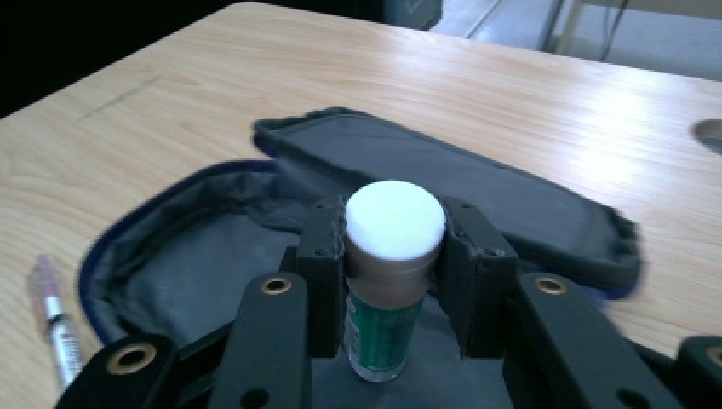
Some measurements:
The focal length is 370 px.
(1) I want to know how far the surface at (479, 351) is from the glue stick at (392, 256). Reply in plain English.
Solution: It comes to 27 mm.
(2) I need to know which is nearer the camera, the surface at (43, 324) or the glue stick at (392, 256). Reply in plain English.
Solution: The nearer one is the glue stick at (392, 256).
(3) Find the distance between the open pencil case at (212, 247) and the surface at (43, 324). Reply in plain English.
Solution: The distance is about 93 mm.
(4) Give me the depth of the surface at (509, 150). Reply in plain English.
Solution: It's about 266 mm away.
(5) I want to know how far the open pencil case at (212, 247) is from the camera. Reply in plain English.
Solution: Roughly 206 mm from the viewpoint.
